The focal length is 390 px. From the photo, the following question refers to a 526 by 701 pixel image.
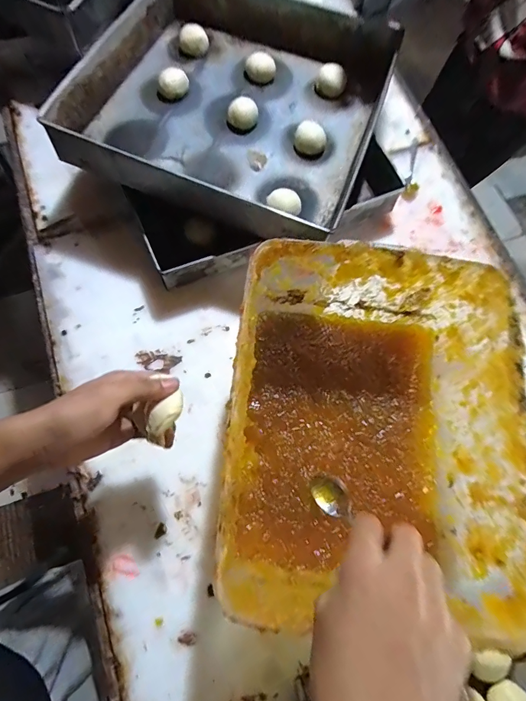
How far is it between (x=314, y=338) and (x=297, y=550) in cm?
27.6

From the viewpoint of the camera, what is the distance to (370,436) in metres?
0.526

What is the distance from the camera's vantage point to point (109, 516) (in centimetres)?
50.2

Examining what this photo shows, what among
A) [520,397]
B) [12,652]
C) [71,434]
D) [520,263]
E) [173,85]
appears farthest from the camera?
[520,263]

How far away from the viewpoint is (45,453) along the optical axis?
13.64 inches

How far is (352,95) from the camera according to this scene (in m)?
0.662

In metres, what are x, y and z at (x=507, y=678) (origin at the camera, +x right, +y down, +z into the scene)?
(0.286, 0.383, 0.458)

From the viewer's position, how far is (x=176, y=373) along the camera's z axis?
0.561m

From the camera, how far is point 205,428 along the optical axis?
567mm

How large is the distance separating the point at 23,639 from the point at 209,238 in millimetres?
585

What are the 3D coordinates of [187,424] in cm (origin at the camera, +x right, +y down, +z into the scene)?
(-10.8, 10.5, 55.7)

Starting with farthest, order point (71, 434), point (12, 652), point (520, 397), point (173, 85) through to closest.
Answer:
point (173, 85) > point (12, 652) > point (520, 397) > point (71, 434)

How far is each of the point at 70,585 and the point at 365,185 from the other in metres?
0.789

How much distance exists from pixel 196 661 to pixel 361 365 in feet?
1.365

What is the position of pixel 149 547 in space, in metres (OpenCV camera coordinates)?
(-0.142, 0.247, 0.492)

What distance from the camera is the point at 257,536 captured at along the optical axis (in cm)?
48.6

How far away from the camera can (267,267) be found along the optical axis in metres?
0.449

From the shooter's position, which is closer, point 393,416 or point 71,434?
point 71,434

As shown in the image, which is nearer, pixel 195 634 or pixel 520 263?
pixel 195 634

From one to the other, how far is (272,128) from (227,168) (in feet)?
0.370

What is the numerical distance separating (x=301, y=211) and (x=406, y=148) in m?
0.319

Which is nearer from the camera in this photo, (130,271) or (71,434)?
(71,434)

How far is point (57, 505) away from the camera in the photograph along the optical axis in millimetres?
1357
